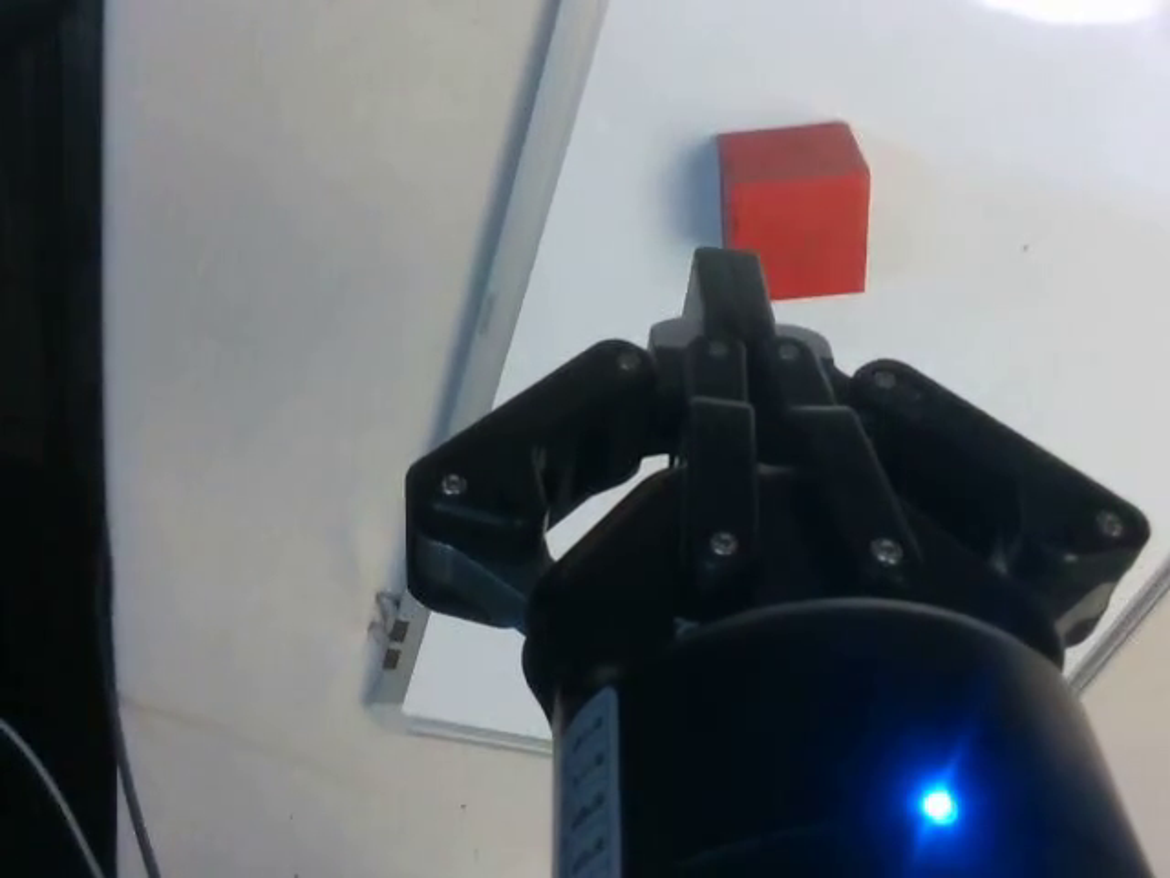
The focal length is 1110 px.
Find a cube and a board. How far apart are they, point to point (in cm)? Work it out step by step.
Cube: at (790, 207), depth ≈ 39.7 cm
Board: at (1026, 277), depth ≈ 47.7 cm
Offset in the image plane ≈ 11.5 cm
Depth offset = 47.7 - 39.7 = 8.0 cm
Total distance = sqrt(offset in the image plane^2 + depth offset^2) = sqrt(11.5^2 + 8.0^2) = 14.0 cm
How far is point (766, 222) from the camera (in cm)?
40.1
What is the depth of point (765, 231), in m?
0.403
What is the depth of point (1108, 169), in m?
0.447
